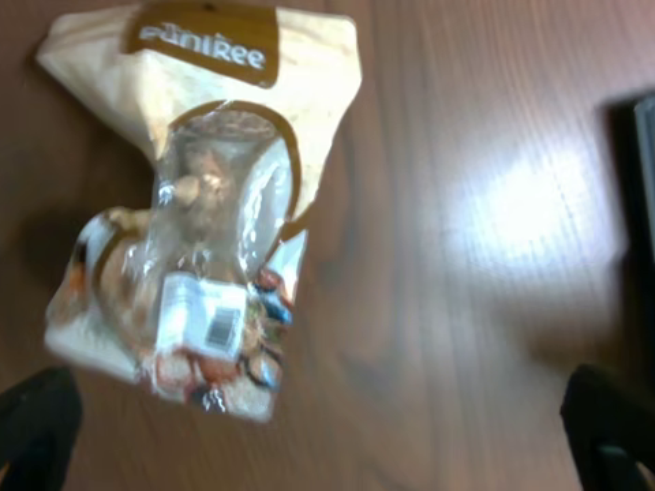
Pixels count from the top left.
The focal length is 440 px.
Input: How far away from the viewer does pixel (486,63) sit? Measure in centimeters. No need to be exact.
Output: 26 centimeters.
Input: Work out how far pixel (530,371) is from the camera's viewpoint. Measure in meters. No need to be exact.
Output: 0.29 meters.
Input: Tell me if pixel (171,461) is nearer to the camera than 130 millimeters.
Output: No.
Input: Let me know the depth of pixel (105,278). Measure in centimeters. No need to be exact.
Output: 19 centimeters.
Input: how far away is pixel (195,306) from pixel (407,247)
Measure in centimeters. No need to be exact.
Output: 13 centimeters.
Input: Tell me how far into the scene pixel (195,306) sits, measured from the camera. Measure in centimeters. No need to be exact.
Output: 20 centimeters.
